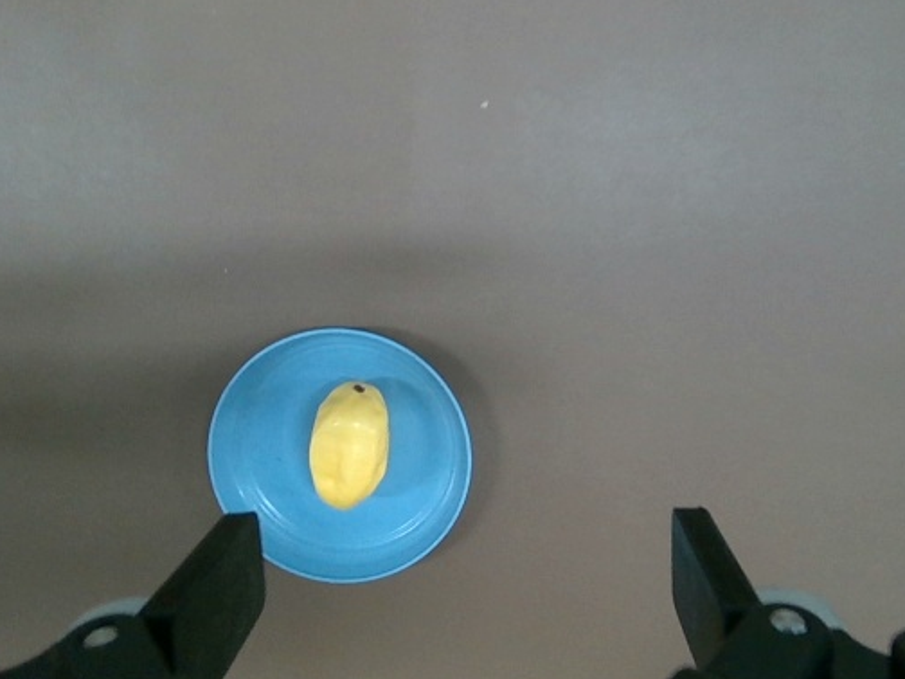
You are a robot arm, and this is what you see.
[request] What is the forward (approach-axis) distance from the jaw tips to the light-blue plate at 267,409?
A: 73.7 cm B: 304.3 cm C: 149.8 cm D: 36.3 cm
[reply] D
[request] What lateral offset do the fingertips have to make up to be aligned with the light-blue plate at 267,409?
A: right by 17.5 cm B: left by 17.5 cm
[reply] B
[request] To center the gripper on the yellow potato at 351,429, go left or right?
A: right B: left
[reply] B
[request] In the direction the gripper is pointing, how far off is the yellow potato at 351,429?
A: 30.6 cm B: 18.1 cm C: 52.0 cm
[reply] A
